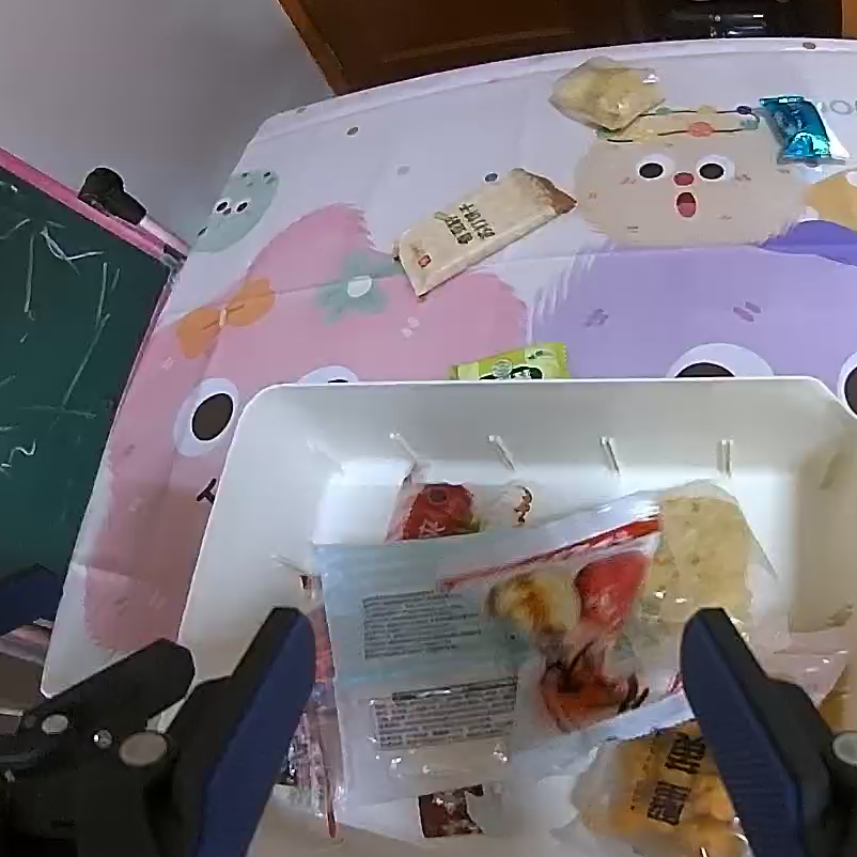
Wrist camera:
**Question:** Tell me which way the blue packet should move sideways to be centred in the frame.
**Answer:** Left.

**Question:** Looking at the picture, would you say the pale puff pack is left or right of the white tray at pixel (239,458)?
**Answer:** Right.

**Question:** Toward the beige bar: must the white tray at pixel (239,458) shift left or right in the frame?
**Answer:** Right.

